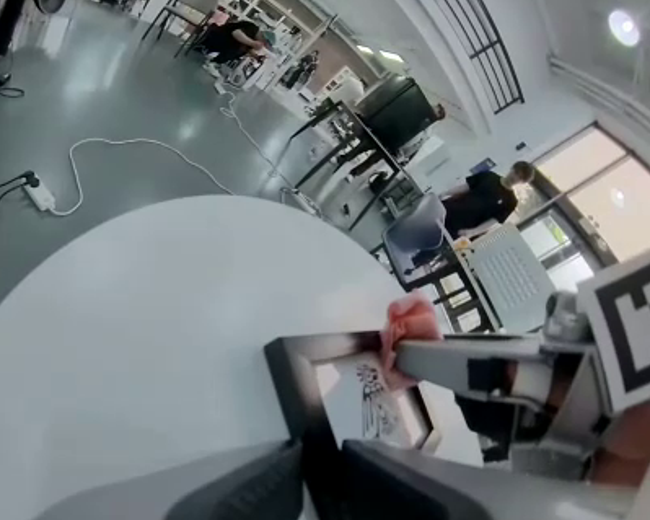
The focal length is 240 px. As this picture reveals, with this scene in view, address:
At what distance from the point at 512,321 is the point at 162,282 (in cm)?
109.3

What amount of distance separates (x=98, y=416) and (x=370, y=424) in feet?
0.483

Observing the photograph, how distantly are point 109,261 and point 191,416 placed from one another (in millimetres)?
74

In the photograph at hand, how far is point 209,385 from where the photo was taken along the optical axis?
88mm

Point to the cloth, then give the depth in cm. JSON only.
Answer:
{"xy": [409, 328], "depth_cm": 17.5}

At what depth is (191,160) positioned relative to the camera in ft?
4.248

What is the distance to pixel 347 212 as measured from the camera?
263.0 centimetres

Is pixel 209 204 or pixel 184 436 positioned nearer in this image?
pixel 184 436

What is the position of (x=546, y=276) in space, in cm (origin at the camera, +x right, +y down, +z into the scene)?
(86.6, 1.8, 78.0)

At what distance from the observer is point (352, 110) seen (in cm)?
203.1

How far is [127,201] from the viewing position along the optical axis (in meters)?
0.849

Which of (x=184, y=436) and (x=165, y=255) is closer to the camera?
(x=184, y=436)

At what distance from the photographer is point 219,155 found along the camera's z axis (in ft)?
5.010

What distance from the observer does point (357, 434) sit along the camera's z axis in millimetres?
121

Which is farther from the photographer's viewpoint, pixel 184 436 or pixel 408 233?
pixel 408 233

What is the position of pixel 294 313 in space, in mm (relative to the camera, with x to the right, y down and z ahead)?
(-20, 34, 152)

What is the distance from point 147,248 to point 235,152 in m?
1.875

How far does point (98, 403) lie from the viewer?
0.054 metres
